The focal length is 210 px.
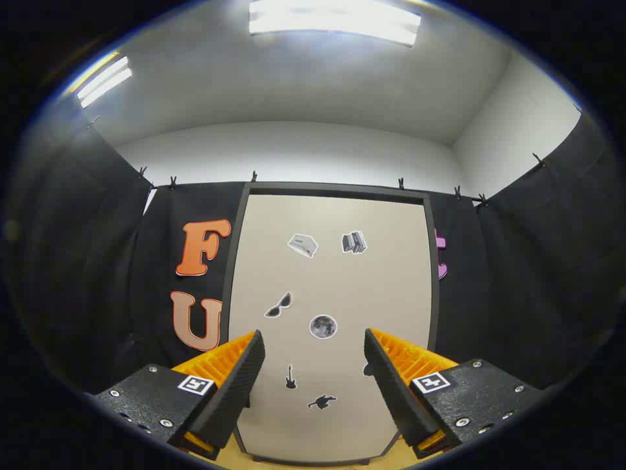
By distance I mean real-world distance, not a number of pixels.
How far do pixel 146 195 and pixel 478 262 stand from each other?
73.36 inches

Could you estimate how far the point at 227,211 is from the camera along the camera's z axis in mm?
998

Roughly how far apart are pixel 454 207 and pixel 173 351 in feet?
5.861

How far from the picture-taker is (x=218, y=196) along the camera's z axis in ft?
3.383

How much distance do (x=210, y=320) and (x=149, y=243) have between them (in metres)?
0.572

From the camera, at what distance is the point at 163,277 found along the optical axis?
2.811ft

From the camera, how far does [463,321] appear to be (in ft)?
2.726

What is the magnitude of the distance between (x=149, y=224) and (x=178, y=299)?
1.646 feet

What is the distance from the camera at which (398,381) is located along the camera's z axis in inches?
2.79

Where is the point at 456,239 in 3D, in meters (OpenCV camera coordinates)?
(0.794, 0.023, 0.999)

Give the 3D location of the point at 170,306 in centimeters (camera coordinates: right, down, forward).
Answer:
(-69.9, 38.9, 81.7)

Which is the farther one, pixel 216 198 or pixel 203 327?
pixel 216 198

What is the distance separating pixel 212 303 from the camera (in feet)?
2.675

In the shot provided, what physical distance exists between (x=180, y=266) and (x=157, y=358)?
591 millimetres

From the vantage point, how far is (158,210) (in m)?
0.965

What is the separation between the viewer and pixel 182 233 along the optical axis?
0.941 metres

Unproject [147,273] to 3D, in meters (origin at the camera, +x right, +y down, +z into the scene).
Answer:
(-0.839, 0.212, 0.826)

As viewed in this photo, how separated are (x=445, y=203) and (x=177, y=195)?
61.36 inches

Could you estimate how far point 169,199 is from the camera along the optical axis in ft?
3.323
